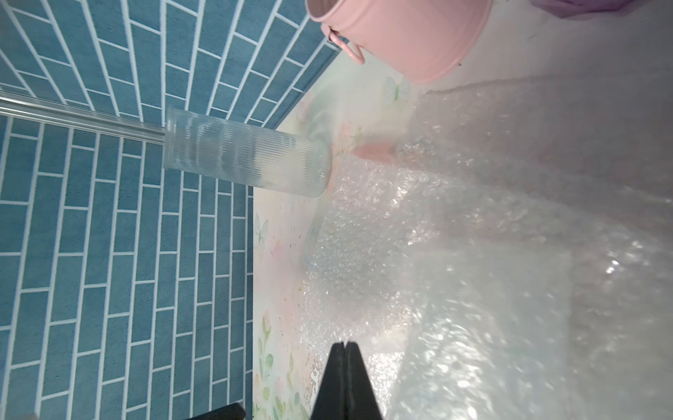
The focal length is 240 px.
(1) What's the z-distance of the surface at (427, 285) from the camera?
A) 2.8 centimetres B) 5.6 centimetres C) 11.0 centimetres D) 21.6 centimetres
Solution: D
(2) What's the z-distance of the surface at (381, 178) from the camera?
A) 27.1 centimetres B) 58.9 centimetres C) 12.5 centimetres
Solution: A
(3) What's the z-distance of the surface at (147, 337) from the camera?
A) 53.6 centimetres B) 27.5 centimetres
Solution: A
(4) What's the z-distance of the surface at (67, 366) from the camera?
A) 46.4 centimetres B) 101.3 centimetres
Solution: A
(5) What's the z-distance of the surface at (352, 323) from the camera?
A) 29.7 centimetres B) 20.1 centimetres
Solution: A
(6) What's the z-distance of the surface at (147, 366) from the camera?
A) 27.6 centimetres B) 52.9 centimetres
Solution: B
